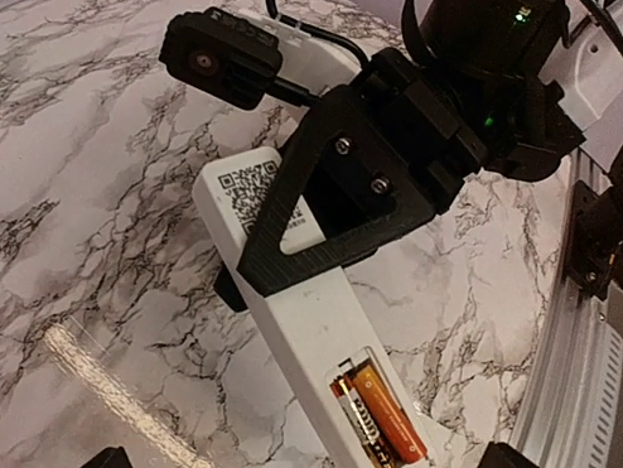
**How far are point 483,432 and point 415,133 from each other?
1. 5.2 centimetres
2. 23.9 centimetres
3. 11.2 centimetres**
2. 23.9 centimetres

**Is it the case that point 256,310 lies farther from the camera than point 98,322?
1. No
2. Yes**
1. No

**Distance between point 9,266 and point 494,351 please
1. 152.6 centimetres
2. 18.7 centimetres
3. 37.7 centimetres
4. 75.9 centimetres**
3. 37.7 centimetres

